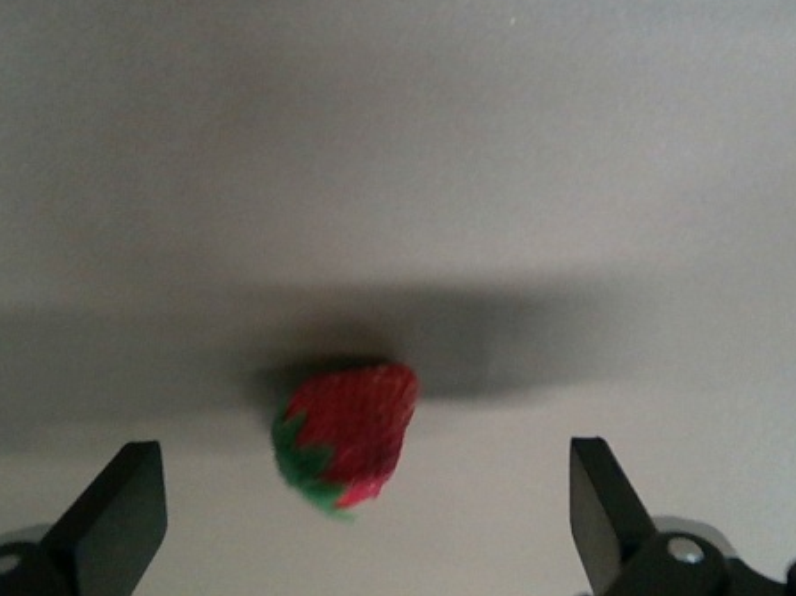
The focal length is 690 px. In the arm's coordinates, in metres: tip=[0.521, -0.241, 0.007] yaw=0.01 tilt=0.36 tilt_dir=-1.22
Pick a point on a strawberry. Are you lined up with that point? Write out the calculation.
Strawberry: at (341, 431)
Spot straight below the gripper: (368, 452)
Error right in the picture: about -0.006 m
Error up in the picture: about 0.016 m
Picture right, in the arm's axes = (cos(yaw), sin(yaw)) = (cos(0.01), sin(0.01)) = (1.000, 0.010)
Picture up, in the arm's axes = (-sin(yaw), cos(yaw)) = (-0.010, 1.000)
Move = error right * picture right + error up * picture up = -0.006 * (1.000, 0.010) + 0.016 * (-0.010, 1.000) = (-0.006, 0.016) m
Target = tip + move = (0.521, -0.241) + (-0.006, 0.016) = (0.515, -0.225) m
Distance to move = sqrt((-0.006)^2 + 0.016^2) = 0.017 m
Lined up (within 0.02 m)? 0.017 < 0.02, so yes
